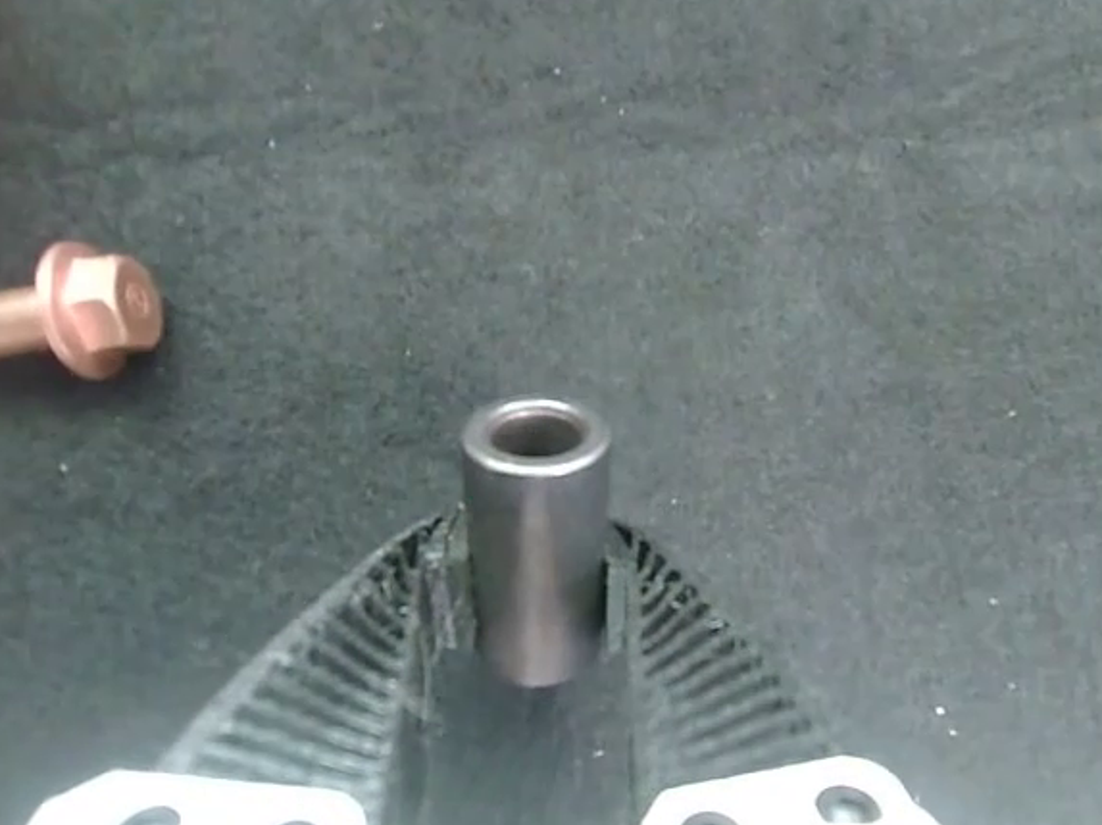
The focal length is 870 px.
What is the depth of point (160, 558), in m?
0.144
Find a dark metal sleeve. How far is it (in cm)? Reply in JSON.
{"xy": [537, 491], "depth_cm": 10.7}
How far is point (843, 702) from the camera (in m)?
0.145
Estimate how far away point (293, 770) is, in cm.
8.2
